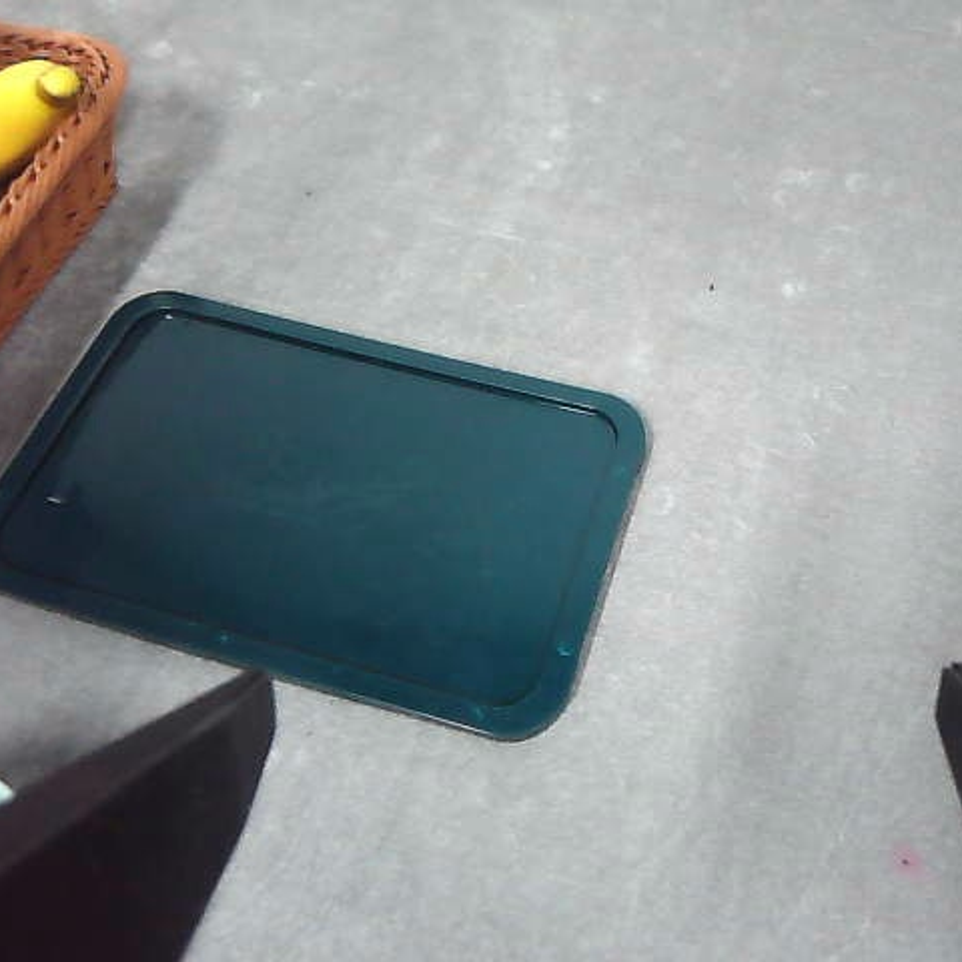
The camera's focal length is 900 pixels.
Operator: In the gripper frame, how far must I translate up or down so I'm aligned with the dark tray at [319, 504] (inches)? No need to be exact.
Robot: Down 3 in
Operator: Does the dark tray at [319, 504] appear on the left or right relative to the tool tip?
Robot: Left
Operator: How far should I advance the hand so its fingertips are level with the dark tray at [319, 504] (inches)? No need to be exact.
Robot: Approximately 10 in
